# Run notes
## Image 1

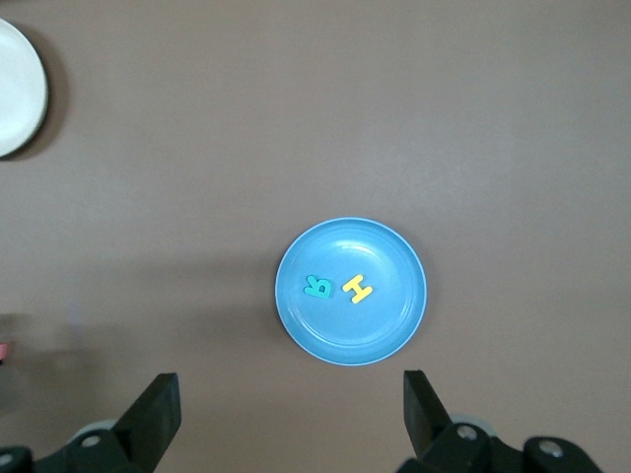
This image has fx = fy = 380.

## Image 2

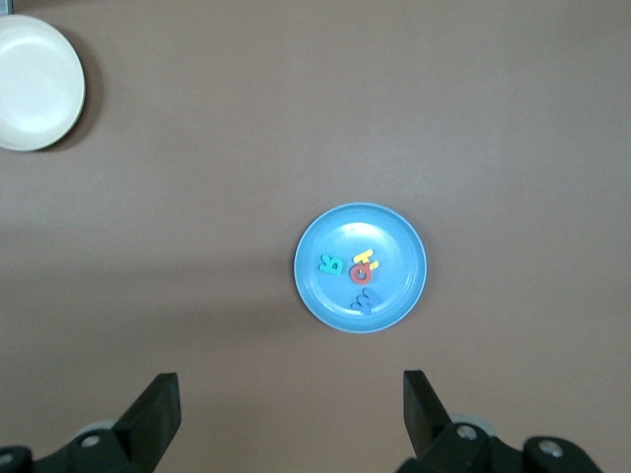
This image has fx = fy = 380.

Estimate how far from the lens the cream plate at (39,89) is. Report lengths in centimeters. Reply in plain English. Estimated at 59.3cm.
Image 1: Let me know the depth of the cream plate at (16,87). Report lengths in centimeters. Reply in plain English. Its depth is about 53.9cm.
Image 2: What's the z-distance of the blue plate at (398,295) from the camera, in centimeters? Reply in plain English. 58.5cm or so.
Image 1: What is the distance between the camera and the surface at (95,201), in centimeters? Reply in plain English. 54.5cm or so.
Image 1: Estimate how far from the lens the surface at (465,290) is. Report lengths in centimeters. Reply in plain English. About 51.0cm from the camera.
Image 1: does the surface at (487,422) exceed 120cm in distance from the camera Nope.
